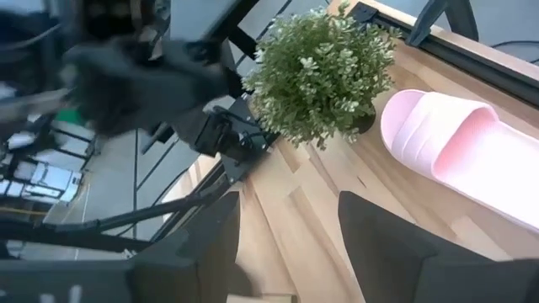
Is the pink slide at <448, 138> positioned less than 34 centimeters from the arm's fingertips? Yes
